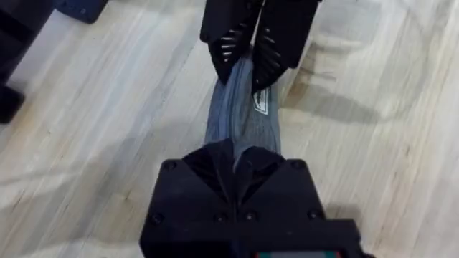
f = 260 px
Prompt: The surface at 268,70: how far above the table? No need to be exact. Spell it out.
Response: four inches

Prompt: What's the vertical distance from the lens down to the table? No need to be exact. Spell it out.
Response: twelve inches

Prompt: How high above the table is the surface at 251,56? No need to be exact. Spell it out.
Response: three inches

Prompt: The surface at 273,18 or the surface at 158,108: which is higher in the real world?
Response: the surface at 273,18

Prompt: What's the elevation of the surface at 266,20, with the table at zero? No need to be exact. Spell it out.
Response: five inches

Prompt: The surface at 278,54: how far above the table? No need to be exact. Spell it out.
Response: four inches

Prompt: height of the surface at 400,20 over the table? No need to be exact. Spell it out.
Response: zero inches

